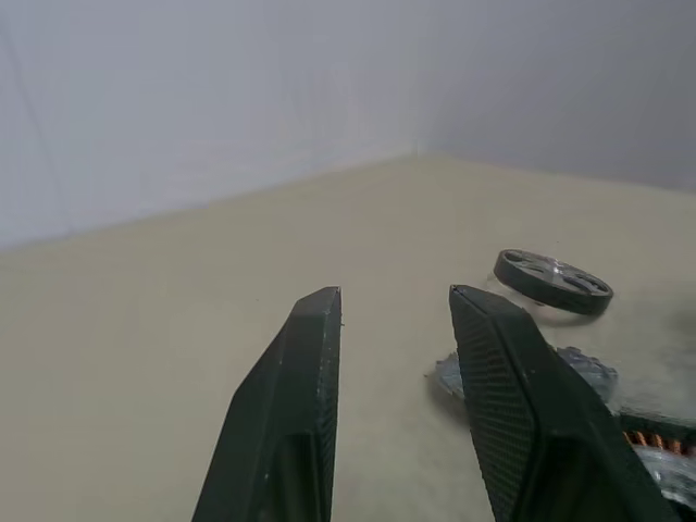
From the spot at pixel (16, 89), how far is the spot at pixel (678, 417)? Answer in cm.
58.3 cm
Quick one: depth of the spot at pixel (583, 69)? Answer in cm.
84.8 cm
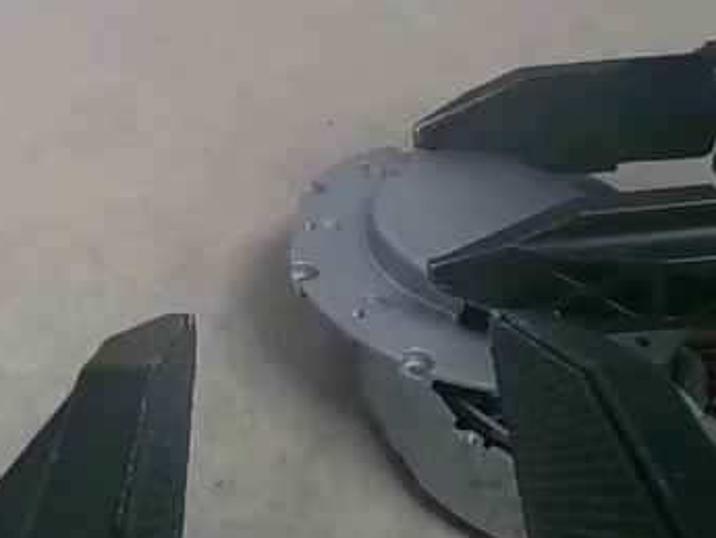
From the spot at pixel (451, 227), how far is the spot at pixel (631, 408)? Answer in cm.
10.3 cm
Quick one: depth of the spot at pixel (631, 408)? Answer in cm.
7.4 cm
